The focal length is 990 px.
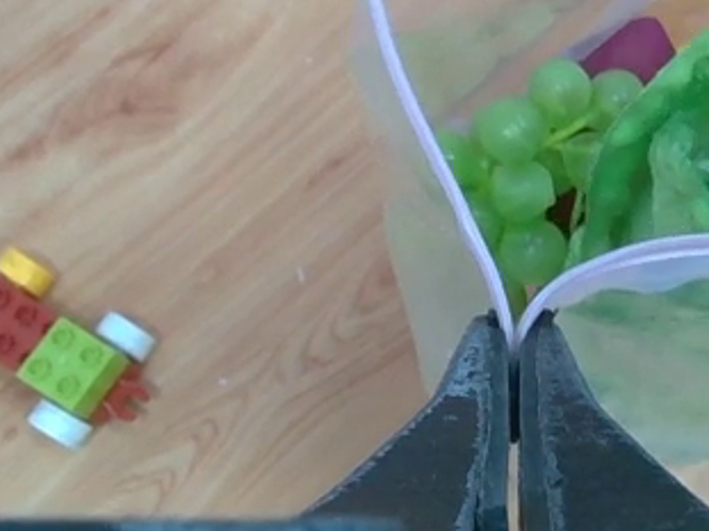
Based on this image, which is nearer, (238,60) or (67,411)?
(67,411)

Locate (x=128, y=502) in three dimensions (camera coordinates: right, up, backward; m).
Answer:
(-0.103, -0.111, -0.492)

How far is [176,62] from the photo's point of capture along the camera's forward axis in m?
0.570

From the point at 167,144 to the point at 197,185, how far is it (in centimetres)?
3.0

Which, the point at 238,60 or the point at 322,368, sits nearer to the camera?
the point at 322,368

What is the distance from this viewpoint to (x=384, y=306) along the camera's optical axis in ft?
1.656

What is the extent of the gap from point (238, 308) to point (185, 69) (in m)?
0.145

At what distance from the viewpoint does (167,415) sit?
0.503 m

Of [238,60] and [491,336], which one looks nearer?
[491,336]

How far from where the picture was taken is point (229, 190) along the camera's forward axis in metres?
0.539

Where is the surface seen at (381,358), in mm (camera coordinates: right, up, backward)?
(15, -46, -496)

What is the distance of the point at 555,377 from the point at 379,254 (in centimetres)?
39.8

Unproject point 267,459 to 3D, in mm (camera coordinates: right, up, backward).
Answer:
(-39, -92, -488)

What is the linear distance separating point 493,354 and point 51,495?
16.36 inches

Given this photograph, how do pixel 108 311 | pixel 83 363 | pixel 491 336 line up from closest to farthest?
pixel 491 336
pixel 83 363
pixel 108 311

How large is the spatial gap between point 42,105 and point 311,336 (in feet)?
0.670

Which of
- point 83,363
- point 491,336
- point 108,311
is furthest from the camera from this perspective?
point 108,311

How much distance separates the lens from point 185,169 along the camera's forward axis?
0.547 m

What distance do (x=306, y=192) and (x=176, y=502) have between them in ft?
0.546

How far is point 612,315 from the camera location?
0.147m

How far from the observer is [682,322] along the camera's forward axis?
0.499 feet

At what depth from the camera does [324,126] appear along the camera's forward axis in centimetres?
54.3

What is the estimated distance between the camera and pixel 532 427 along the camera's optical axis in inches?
4.02
